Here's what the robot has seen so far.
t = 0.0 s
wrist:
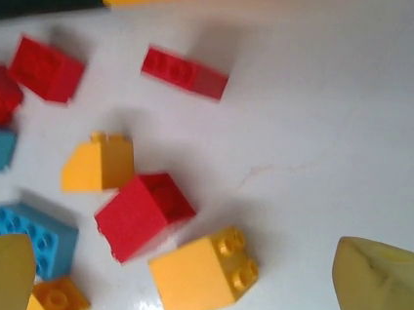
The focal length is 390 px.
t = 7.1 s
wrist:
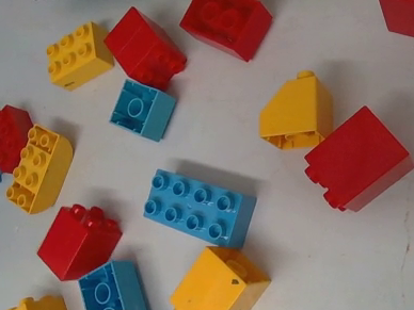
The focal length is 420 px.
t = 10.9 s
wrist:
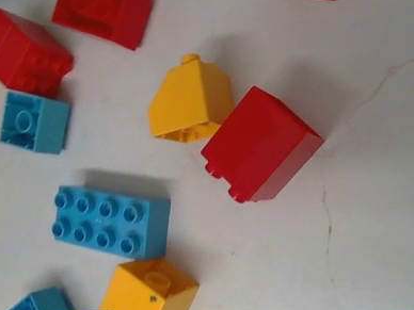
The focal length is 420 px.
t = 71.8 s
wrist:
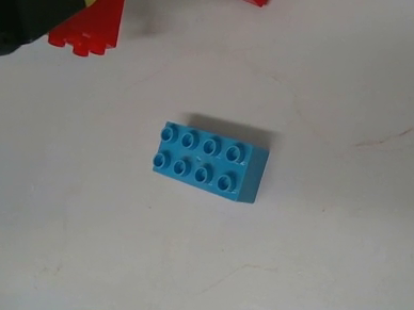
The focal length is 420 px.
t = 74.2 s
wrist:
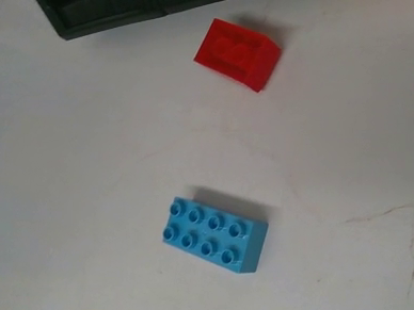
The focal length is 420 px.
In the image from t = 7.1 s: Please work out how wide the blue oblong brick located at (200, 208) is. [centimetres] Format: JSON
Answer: {"result_cm": 3.0}
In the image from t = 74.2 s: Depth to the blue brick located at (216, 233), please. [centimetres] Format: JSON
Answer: {"result_cm": 25.6}
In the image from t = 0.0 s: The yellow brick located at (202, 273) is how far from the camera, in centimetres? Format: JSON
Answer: {"result_cm": 17.9}
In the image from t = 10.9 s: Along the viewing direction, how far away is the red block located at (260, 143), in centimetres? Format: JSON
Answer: {"result_cm": 17.4}
